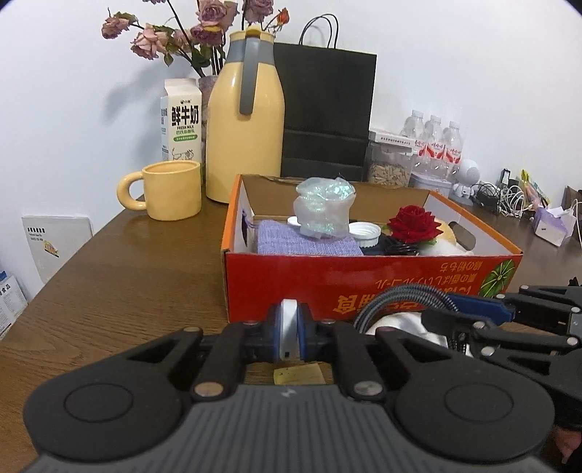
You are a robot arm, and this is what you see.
3D distance between the white cap at (364,231) and the yellow mug at (171,189) ... 27.7cm.
farther from camera (the small yellowish scrap at (298,375) vs the black paper bag at (327,109)) ... The black paper bag.
depth to the yellow mug at (171,189) ... 37.0cm.
the milk carton at (179,120) depth from viewpoint ... 46.7cm.
